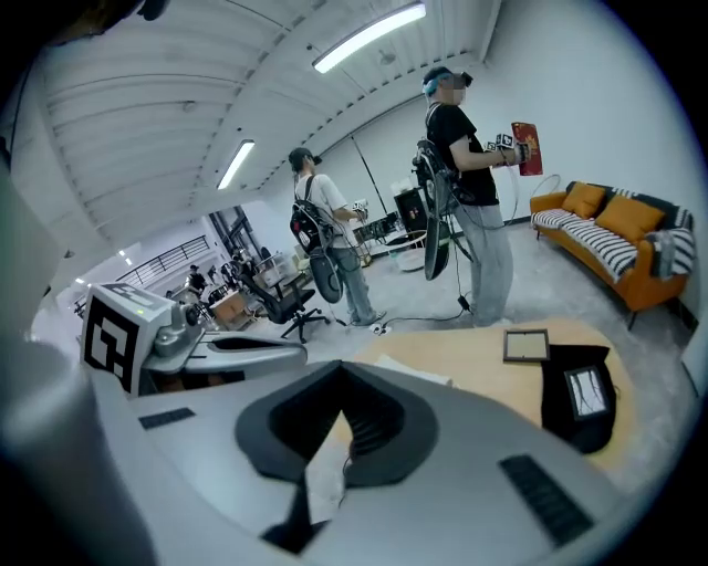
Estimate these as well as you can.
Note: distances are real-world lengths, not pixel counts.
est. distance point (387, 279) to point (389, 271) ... 10.7 inches.
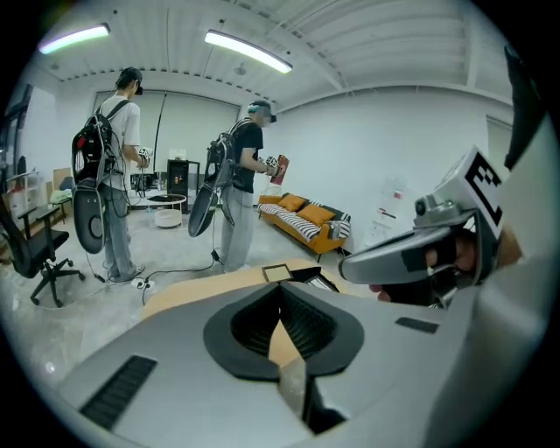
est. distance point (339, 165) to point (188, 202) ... 117.7 inches.
